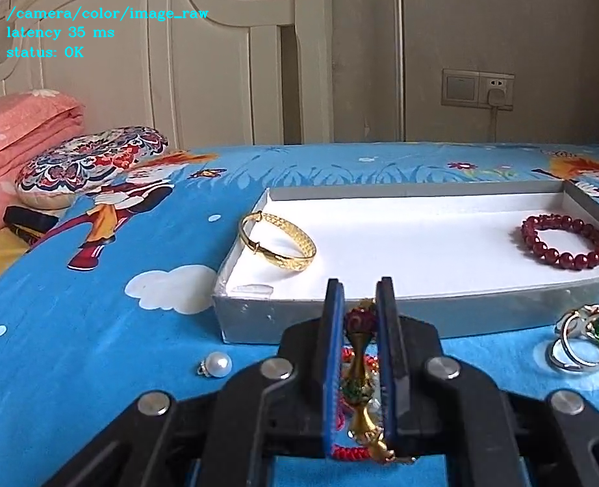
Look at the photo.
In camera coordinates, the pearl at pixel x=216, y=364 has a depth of 196 mm.
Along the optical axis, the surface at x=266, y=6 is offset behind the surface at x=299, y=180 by 351 mm.
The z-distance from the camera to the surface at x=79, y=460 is 54 mm.
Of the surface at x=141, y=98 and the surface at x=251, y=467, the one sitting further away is the surface at x=141, y=98.
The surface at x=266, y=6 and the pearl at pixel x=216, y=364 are 873 mm apart.
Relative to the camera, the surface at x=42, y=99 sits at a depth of 969 mm.
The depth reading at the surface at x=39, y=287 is 281 mm.
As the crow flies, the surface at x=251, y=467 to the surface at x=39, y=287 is 310 mm.
